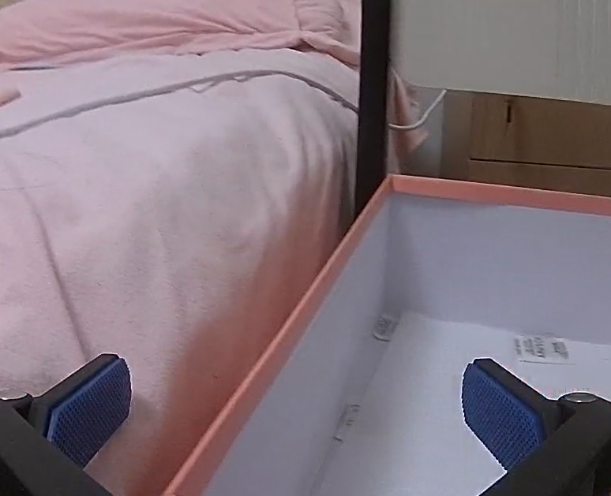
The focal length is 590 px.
the spot at (418, 195) distance from lens = 408mm
range the spot at (10, 485) to the pink box near (260, 374) = 126mm
farther item, the pink box near (260, 374) vs the spot at (598, 163) = the spot at (598, 163)
depth reading for the spot at (10, 154) = 241mm
